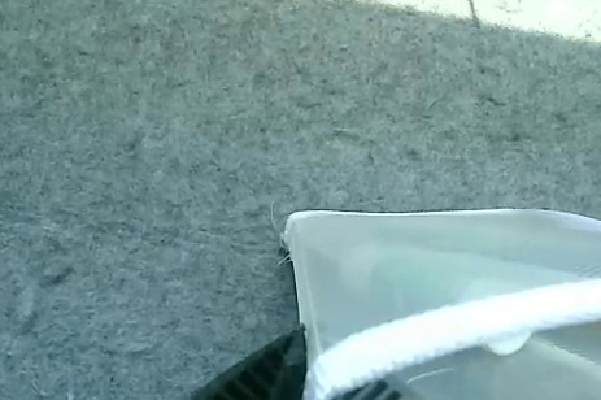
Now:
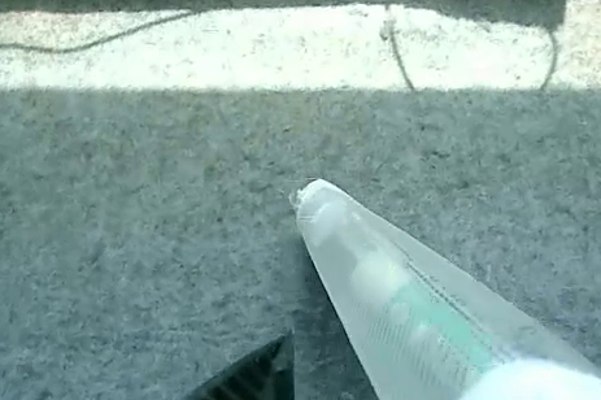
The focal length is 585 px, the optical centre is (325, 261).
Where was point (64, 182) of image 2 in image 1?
[109, 63]
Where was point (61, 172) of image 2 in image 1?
[107, 52]
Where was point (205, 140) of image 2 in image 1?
[258, 45]
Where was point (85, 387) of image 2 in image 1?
[108, 271]
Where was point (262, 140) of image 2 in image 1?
[317, 56]
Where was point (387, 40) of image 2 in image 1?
out of view
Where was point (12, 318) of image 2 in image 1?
[43, 191]
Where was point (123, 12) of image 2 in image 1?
out of view
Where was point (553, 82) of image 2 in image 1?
out of view
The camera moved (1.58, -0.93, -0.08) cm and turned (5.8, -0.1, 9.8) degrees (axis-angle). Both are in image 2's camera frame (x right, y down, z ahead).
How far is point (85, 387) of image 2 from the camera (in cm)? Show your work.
In image 1: (108, 271)
Lens distortion: small
With the camera's turn undone = (108, 271) rotated by (-5.8, 0.1, -9.8) degrees = (117, 367)
Disparity in x = 117 - 85 = 32 px
Pixels from centre = 117 - 325 = -208 px
Depth = (focal length * move right - pixels from centre * move ahead) / disparity = (585 * 1.58 - (-208) * (-0.08)) / 32 = (924.3 - 16.64) / 32 = 907.66 / 32 = 28.4 cm
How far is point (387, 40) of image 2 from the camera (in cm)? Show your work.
In image 1: out of view, so can't triangulate
Depth ~ 34.3 cm
